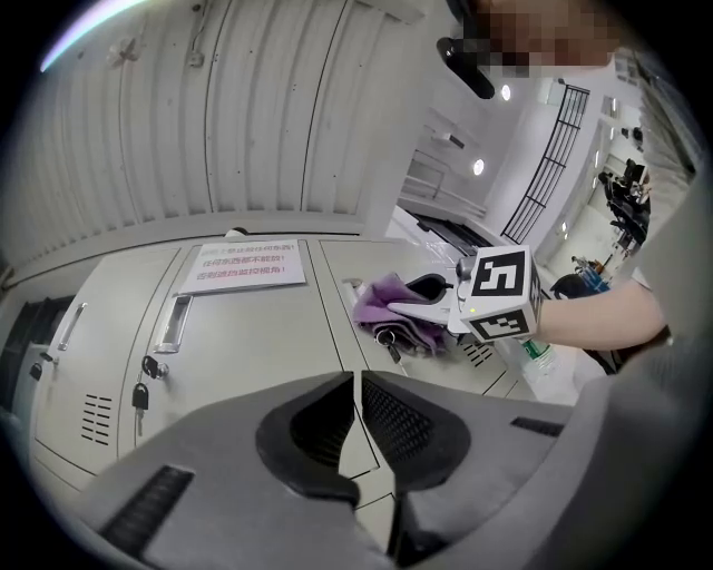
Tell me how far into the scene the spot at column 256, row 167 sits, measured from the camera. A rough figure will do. ~99 cm.
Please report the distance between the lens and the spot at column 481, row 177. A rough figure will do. ~377 cm.
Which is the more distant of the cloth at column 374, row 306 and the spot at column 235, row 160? The spot at column 235, row 160.
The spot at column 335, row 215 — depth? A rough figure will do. ~145 cm.
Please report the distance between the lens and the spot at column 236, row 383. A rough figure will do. ~15 cm.
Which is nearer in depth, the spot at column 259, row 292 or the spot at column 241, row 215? The spot at column 259, row 292.
